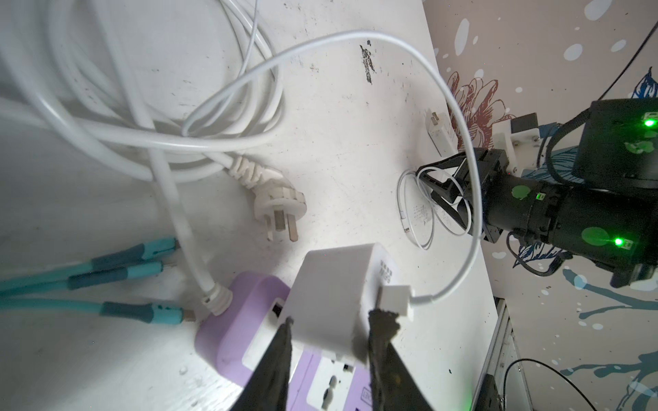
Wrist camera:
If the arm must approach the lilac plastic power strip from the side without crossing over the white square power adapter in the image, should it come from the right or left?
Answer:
left
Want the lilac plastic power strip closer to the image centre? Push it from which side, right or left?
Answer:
left
